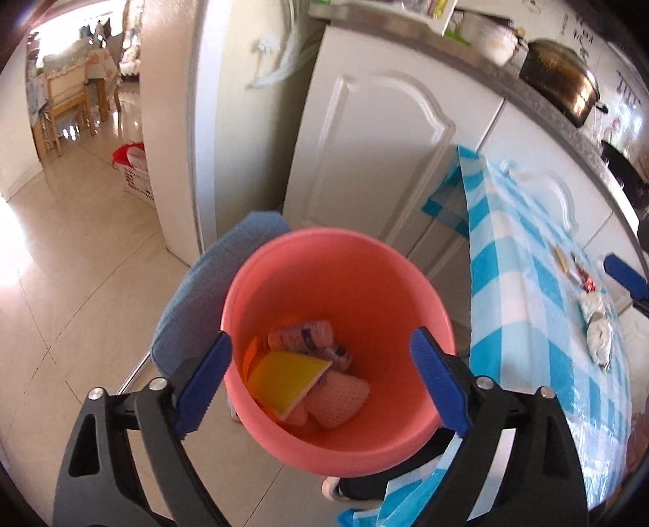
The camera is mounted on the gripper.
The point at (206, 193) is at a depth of 475 millimeters.
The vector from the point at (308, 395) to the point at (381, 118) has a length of 543 millimeters.
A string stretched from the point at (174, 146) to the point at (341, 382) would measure 518 millimeters.
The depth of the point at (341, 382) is 317 millimeters.
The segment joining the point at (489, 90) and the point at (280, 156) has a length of 620 millimeters.
